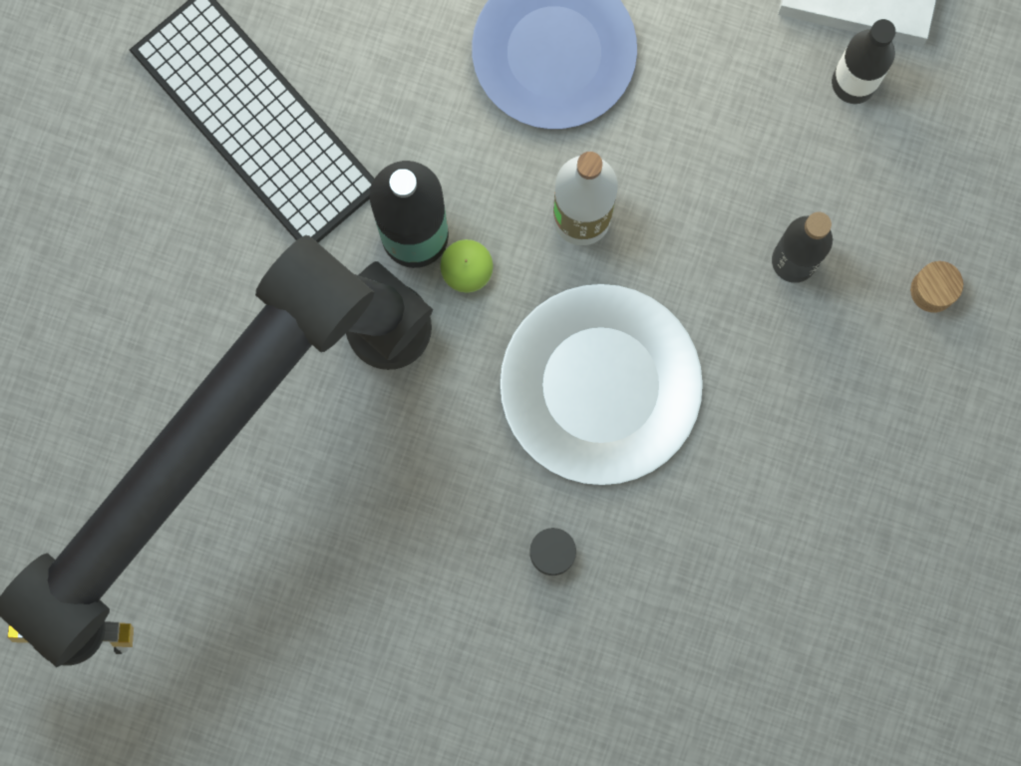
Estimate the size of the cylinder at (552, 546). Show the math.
Actual size ≈ 5.9 cm
Opposite edges: (552, 528), (552, 574)
Size in pixels = 574 − 528 = 46 px
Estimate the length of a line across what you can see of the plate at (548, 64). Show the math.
Actual size ≈ 21.0 cm
Opposite edges: (474, 64), (634, 64)
Size in pixels = 634 − 474 = 160 px
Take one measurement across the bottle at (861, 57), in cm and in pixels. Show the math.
Actual size ≈ 5.7 cm
Opposite edges: (846, 48), (886, 72)
Size in pixels = √((886 − 846)² + (72 − 48)²) = 47 px
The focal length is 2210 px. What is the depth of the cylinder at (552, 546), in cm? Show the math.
Distance = focal length × actual size / size in pixels = 2210 × 5.9 / 46 = 283.5 cm
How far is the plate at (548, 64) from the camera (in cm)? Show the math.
Distance = focal length × actual size / size in pixels = 2210 × 21.0 / 160 = 290.1 cm
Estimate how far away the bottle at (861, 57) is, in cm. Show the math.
Distance = focal length × actual size / size in pixels = 2210 × 5.7 / 47 = 268.0 cm
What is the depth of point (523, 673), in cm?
279.9
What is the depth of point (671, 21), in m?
2.911
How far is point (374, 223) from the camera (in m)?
2.876
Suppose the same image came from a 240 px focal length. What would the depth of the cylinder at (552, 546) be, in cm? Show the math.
Distance = focal length × actual size / size in pixels = 240 × 5.9 / 46 = 30.8 cm
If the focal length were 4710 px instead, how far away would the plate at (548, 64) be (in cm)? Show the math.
Distance = focal length × actual size / size in pixels = 4710 × 21.0 / 160 = 618.2 cm
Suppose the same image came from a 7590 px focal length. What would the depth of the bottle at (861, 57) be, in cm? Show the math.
Distance = focal length × actual size / size in pixels = 7590 × 5.7 / 47 = 920.5 cm
